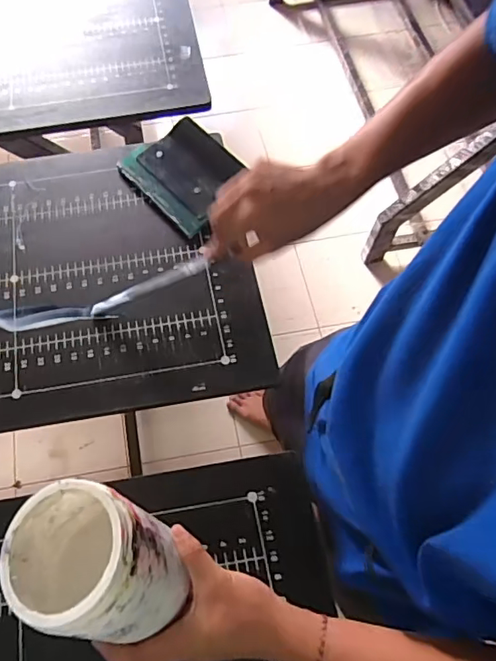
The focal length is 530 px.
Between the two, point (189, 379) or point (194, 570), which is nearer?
point (194, 570)

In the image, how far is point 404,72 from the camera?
2331 millimetres

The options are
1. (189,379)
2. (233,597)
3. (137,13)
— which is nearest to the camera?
(233,597)

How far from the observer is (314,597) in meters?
0.81

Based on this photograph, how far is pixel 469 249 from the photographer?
0.34m

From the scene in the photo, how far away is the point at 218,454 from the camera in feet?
4.92

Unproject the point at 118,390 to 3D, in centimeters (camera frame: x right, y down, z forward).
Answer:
(-15.8, 7.1, 61.2)

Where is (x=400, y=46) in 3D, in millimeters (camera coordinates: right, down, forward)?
(646, -1242, 2367)

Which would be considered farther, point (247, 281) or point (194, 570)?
point (247, 281)

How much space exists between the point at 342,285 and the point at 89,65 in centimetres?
107.5

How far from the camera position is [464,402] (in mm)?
339

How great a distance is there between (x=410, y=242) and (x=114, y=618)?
5.291ft

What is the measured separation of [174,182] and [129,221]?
8.5cm

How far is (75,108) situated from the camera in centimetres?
80.4

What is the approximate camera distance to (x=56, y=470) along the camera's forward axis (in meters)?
1.37

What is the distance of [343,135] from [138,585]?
2341 mm

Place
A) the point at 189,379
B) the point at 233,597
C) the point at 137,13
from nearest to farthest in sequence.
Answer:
the point at 233,597, the point at 189,379, the point at 137,13

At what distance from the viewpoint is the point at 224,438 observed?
1512mm

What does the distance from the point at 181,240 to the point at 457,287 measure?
0.43 meters

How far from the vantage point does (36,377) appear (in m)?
0.61

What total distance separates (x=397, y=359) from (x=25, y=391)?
0.43m

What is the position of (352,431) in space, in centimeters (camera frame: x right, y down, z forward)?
(8.5, 8.5, 45.8)
